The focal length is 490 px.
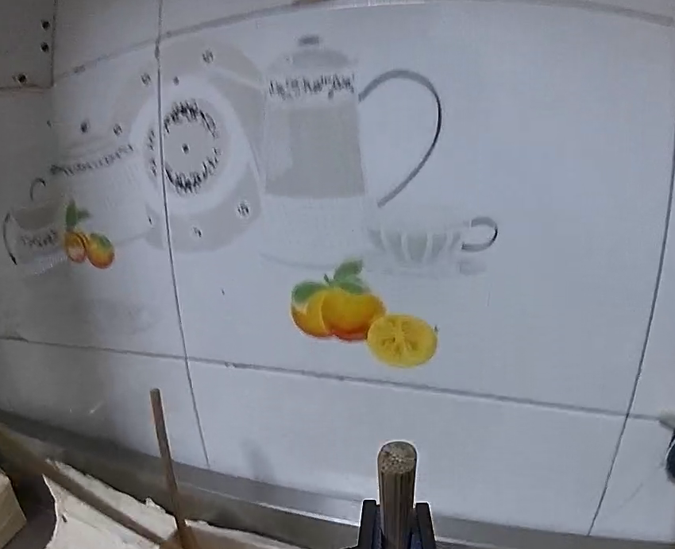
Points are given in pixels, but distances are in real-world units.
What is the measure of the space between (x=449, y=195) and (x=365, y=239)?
0.194ft

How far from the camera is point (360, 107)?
0.283 metres

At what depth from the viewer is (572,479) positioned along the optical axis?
0.294m

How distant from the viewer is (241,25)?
293mm

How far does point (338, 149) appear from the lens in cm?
29.4

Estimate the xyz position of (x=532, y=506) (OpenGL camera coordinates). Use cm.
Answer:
(14.4, -16.6, -31.0)

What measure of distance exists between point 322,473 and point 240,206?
0.214 m

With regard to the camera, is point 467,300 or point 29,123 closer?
point 467,300

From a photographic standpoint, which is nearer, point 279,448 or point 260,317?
point 260,317

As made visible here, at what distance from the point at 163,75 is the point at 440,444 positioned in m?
0.334

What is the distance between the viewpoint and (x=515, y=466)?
0.306 m

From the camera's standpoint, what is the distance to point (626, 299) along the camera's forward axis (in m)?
0.254

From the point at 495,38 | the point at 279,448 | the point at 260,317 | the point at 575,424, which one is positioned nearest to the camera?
the point at 495,38

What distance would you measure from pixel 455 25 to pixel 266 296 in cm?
21.5

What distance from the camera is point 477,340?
0.295m

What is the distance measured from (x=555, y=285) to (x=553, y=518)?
7.14 inches

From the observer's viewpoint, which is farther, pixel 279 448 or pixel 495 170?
pixel 279 448

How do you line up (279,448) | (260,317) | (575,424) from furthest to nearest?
(279,448) > (260,317) > (575,424)

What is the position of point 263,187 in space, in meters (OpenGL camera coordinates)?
(-0.049, 0.058, -0.318)

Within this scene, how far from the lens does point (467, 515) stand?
33.0 centimetres

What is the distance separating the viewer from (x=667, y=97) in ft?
0.714

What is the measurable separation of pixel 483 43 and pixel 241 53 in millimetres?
150

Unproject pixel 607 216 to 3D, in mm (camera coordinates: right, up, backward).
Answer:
(150, 40, -248)
